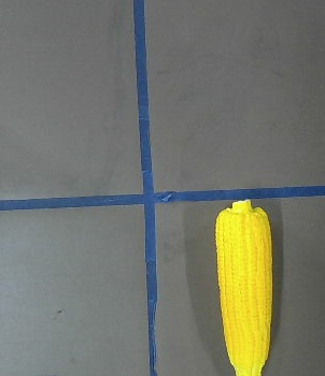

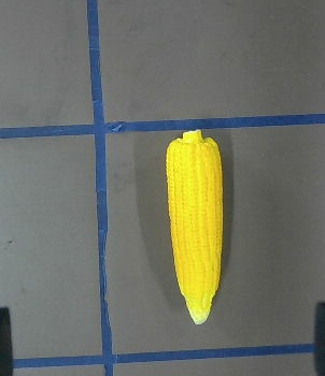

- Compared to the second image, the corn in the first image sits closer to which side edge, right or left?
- Right
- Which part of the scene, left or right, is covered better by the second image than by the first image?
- Right
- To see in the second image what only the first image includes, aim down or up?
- Up
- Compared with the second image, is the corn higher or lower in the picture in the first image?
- Lower
